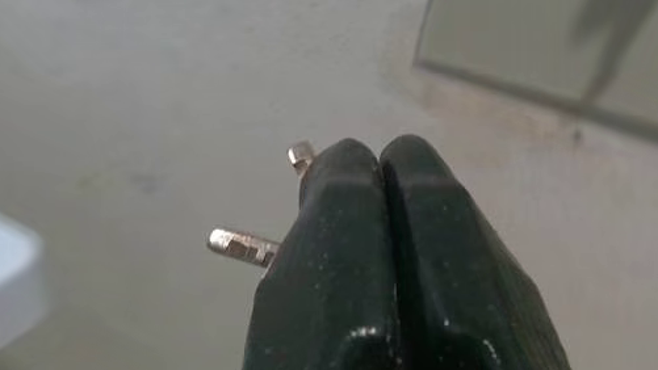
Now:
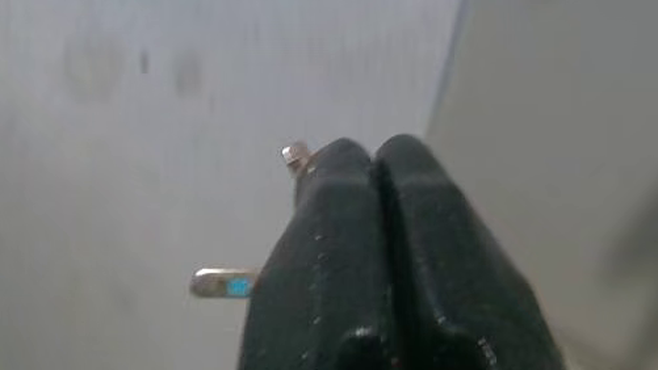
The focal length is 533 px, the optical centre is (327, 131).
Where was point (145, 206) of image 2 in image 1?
[165, 88]
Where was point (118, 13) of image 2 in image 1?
out of view
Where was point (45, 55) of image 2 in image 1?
out of view
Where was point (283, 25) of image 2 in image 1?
out of view
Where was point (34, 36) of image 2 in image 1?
out of view
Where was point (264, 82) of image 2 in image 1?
out of view
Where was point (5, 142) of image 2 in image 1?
out of view
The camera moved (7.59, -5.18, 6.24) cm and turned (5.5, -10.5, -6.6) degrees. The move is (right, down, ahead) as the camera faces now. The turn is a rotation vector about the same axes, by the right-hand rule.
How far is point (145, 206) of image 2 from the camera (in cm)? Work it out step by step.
Match in image 1: (165, 88)
Lens distortion: small
Corrected for the turn = (165, 88) rotated by (-5.5, 10.5, 6.6) degrees = (270, 128)
Shift in x = 270 − 145 = 125 px
Pixels from centre = 270 − 327 = -57 px
Depth = (focal length × move right − pixels from centre × move ahead) / shift = (533 × 7.59 − (-57) × 6.24) / 125 = (4045.47 − (-355.68)) / 125 = 4401.15 / 125 = 35.2 cm
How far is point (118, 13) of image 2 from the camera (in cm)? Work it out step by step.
Match in image 1: out of view, so can't triangulate
Estimated depth ≈ 32.2 cm
